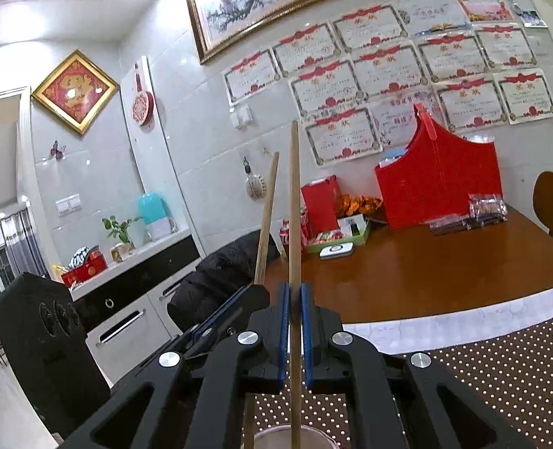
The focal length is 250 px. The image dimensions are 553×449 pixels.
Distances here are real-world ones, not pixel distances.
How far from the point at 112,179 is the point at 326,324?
168.3cm

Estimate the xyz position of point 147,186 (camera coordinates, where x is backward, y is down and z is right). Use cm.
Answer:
(-152.4, -25.6, -86.7)

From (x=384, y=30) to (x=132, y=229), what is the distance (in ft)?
5.160

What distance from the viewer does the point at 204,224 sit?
1.418 m

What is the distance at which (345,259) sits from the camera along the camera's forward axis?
0.674 m

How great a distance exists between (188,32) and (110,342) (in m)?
1.639

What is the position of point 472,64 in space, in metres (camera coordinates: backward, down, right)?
(-0.579, -0.607, 0.715)

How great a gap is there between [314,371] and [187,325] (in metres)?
0.696

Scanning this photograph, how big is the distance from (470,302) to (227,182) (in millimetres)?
1146

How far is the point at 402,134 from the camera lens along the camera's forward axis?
0.817m

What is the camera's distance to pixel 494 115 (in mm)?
607

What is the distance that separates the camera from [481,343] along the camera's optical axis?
0.733 ft

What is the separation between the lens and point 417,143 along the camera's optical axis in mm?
631

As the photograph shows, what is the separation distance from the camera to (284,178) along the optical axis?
1.101 m

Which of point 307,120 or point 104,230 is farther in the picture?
point 104,230

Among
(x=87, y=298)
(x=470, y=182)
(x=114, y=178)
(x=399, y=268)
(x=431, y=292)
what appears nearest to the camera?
(x=431, y=292)

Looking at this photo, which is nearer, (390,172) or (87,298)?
(390,172)

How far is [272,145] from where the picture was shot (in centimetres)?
107.5

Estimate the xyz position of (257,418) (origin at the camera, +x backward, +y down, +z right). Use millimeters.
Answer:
(-263, 259, -31)

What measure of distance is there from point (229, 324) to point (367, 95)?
3.144 ft

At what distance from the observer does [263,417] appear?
0.263 m

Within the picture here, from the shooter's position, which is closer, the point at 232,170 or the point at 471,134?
the point at 471,134

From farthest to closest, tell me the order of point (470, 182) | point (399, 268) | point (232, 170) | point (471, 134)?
1. point (232, 170)
2. point (471, 134)
3. point (470, 182)
4. point (399, 268)
